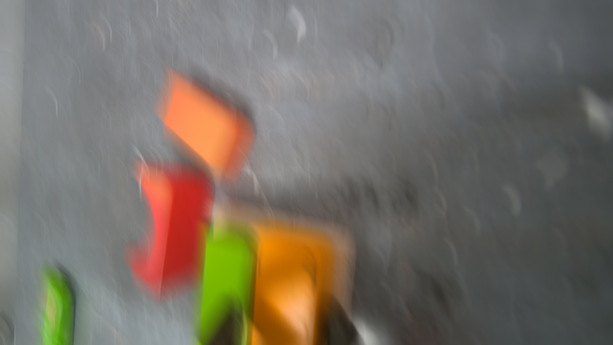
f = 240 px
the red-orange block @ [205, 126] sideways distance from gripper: Left 0.040m.
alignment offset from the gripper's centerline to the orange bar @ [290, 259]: Right 0.004m, then up 0.021m.
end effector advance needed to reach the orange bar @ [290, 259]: 0.006m.
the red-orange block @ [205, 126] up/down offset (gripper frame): Up 0.051m.
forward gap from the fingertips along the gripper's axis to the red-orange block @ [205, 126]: 0.069m.
